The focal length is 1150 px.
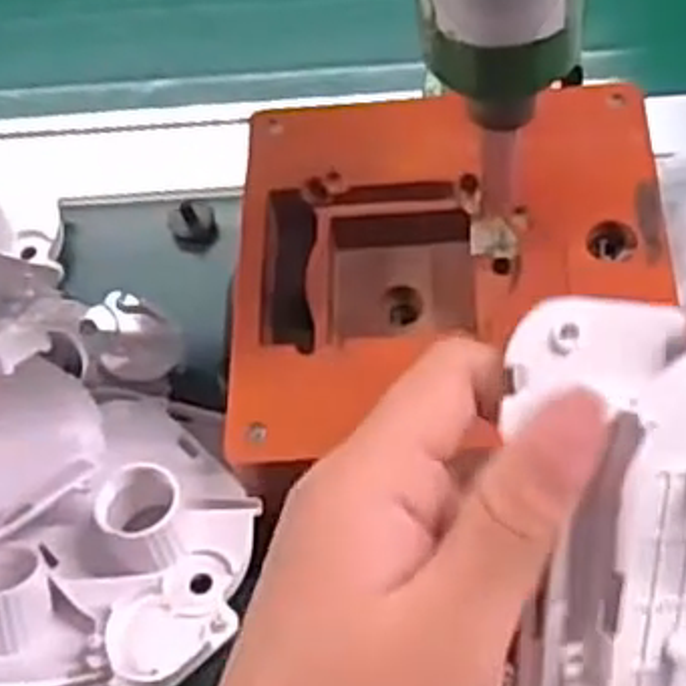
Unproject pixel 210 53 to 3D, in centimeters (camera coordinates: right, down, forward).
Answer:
(-23.7, -52.2, 210.2)

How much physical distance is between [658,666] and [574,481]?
1.65 inches

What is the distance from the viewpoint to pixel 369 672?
212 millimetres

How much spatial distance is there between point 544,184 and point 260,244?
4.06 inches

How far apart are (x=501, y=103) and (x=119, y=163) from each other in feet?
0.938

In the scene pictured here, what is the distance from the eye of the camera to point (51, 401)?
1.306 feet

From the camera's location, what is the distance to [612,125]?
41.6 cm

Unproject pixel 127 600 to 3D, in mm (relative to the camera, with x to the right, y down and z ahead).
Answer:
(-67, 81, 368)

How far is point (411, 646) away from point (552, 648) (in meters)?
0.031

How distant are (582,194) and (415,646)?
22.9 centimetres

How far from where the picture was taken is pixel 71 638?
14.69 inches

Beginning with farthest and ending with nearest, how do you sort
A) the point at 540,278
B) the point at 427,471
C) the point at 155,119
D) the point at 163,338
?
1. the point at 155,119
2. the point at 163,338
3. the point at 540,278
4. the point at 427,471

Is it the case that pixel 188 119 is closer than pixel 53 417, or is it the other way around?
pixel 53 417

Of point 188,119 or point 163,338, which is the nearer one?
point 163,338

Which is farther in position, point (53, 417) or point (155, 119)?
point (155, 119)

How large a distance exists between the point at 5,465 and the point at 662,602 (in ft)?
0.790

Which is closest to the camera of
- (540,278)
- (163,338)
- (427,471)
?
(427,471)

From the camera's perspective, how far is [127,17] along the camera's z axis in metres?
2.008

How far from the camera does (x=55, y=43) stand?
199.8 cm

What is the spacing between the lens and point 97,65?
6.752 ft

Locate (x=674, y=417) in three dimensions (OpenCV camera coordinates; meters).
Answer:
(0.063, 0.014, 0.214)

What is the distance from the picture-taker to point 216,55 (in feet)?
6.861

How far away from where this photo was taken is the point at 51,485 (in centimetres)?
37.7
